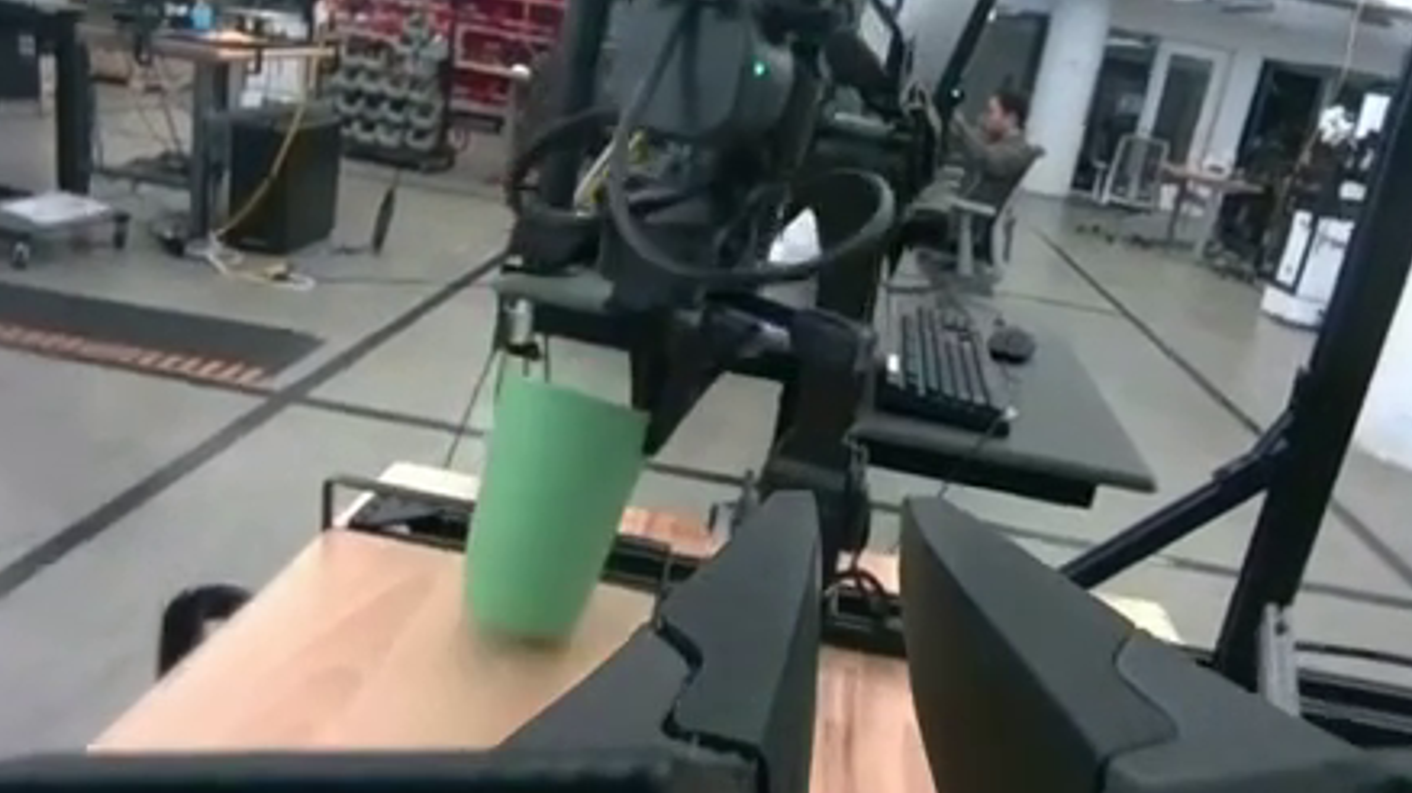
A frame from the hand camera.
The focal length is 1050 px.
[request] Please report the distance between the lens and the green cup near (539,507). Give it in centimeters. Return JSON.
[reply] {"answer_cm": 51.7}
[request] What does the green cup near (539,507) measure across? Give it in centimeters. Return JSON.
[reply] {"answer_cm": 7.1}
